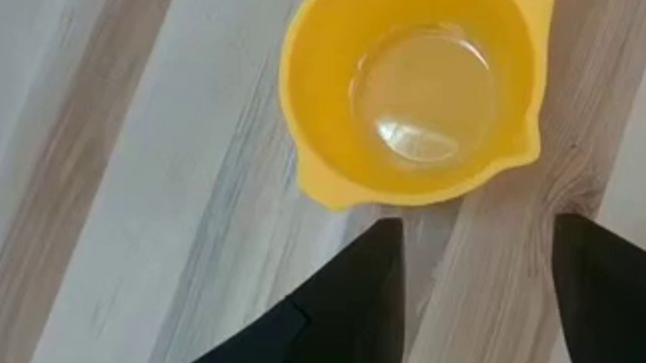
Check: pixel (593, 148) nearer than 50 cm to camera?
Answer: Yep
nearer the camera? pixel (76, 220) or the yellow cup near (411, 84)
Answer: the yellow cup near (411, 84)
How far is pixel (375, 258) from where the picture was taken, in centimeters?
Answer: 8.7 cm, roughly.
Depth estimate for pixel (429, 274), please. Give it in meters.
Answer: Around 0.221 m.
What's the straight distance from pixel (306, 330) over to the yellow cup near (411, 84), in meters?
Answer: That's roughly 0.165 m.
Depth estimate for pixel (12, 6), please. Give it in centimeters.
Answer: I'd estimate 27.7 cm.
